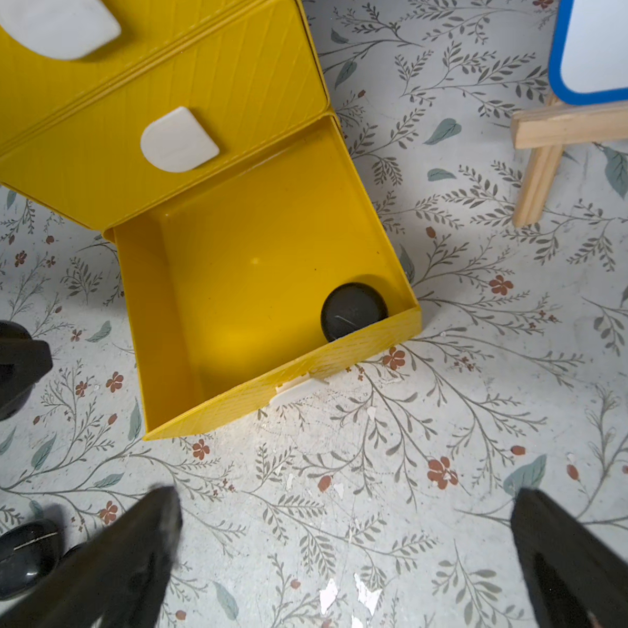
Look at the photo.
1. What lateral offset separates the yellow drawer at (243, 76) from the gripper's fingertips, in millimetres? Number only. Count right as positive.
-60
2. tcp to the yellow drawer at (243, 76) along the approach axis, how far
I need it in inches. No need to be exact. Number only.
7
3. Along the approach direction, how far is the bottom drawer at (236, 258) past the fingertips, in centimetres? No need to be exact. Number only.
23
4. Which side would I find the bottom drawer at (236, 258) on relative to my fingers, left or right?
left
